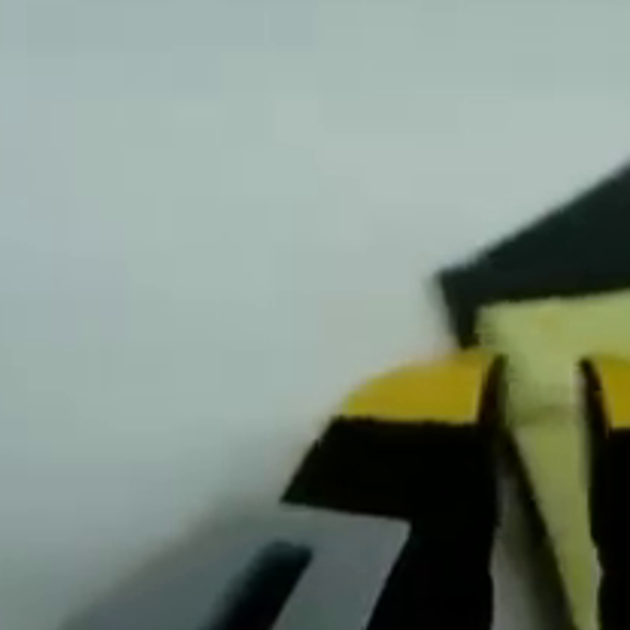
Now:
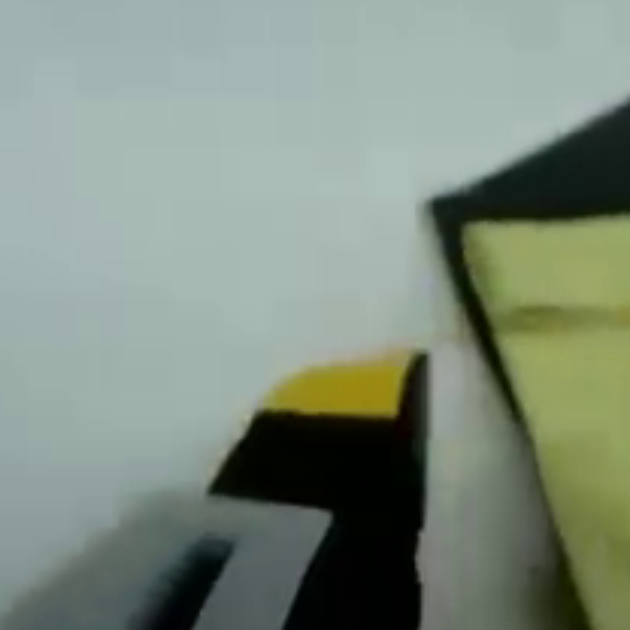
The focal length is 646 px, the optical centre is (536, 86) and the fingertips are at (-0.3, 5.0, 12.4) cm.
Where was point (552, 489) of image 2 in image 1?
[558, 551]
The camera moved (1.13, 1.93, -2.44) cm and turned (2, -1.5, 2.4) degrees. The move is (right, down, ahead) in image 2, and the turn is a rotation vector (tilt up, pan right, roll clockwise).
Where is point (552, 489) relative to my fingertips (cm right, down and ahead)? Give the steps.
Match in image 1: (558, 551)
Lens distortion: too large to triangulate
Depth ~ 14.2 cm
Right of the camera ~ 0.4 cm
Down from the camera ~ 10.3 cm
Offset = (right, down, depth) - fingertips = (0.4, 10.3, 14.2) - (-0.3, 5.0, 12.4) = (0.7, 5.3, 1.8) cm
Is that point where the fingertips would close? no
